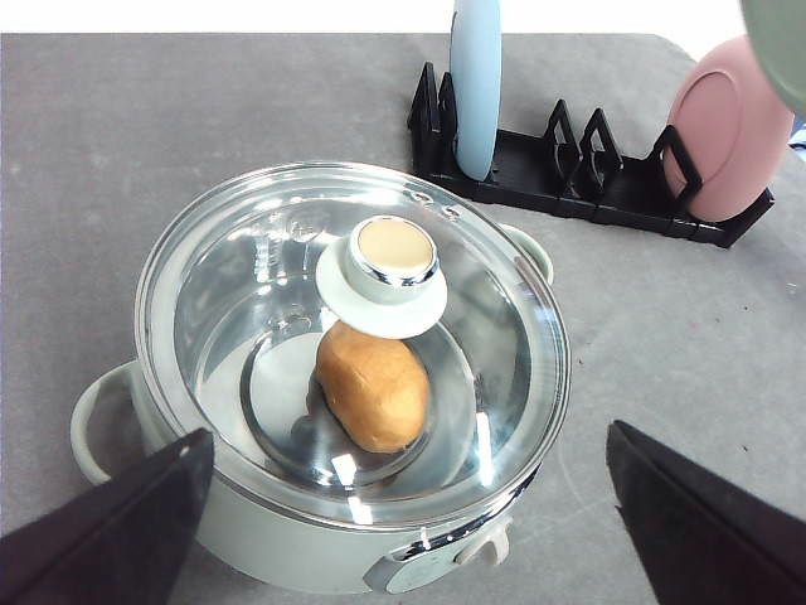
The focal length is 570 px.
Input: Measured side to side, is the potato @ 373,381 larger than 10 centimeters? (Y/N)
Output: N.
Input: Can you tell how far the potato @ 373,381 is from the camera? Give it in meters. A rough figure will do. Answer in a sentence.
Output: The potato @ 373,381 lies at roughly 0.35 meters from the camera.
